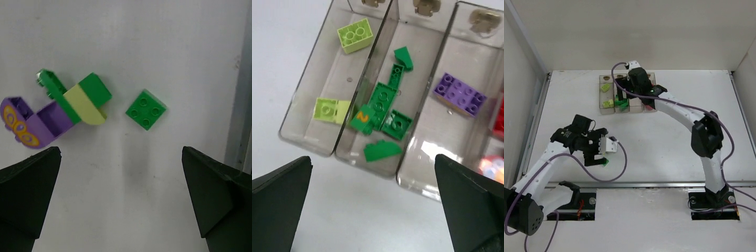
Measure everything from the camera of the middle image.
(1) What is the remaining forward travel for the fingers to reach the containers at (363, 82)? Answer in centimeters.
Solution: 13.9 cm
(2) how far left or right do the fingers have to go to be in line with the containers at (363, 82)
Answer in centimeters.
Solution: left 1.5 cm
